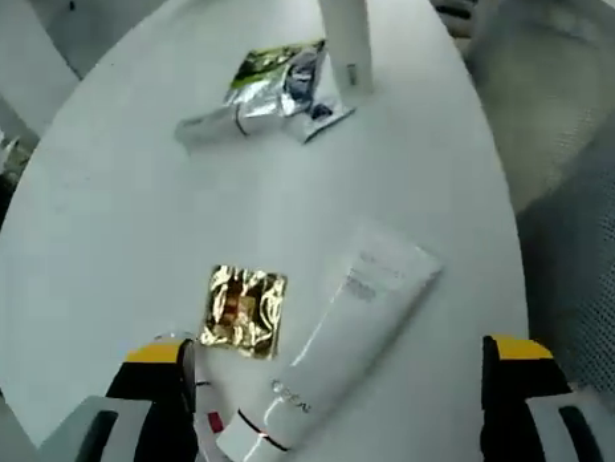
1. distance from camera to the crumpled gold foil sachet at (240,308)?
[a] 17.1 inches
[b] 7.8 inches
[b]
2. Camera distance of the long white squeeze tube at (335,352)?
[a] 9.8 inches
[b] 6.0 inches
[b]
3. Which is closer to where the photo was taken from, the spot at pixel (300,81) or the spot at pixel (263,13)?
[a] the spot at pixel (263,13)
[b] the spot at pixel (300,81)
[b]
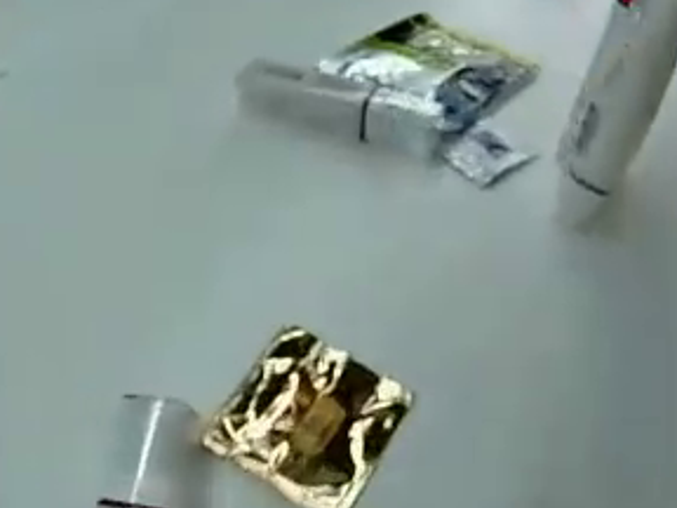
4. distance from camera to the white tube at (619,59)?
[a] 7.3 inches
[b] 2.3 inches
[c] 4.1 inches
[a]
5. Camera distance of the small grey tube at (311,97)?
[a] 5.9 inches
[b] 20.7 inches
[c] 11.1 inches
[c]
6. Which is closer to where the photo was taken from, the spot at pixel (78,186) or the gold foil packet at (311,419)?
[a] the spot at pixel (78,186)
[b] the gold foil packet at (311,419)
[b]
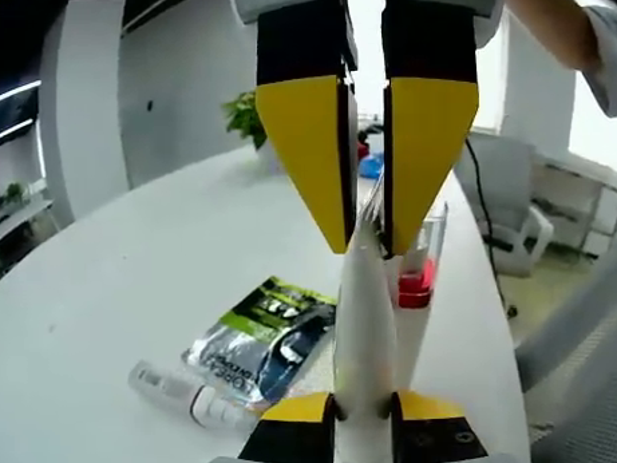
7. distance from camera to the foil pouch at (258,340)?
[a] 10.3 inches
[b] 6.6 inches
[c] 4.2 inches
[a]
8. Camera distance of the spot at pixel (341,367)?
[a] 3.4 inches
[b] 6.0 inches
[a]
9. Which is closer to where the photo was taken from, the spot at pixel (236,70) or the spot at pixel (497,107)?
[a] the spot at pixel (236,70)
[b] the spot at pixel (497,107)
[b]
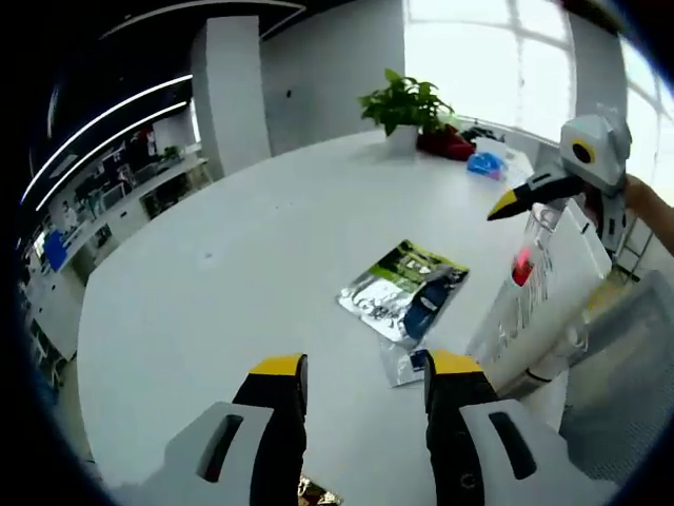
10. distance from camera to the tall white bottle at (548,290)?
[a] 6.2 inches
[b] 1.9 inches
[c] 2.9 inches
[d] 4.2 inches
[c]
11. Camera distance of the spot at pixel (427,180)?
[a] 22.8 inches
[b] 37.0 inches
[a]
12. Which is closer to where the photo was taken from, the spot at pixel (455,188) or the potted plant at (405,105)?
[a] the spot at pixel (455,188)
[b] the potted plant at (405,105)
[a]
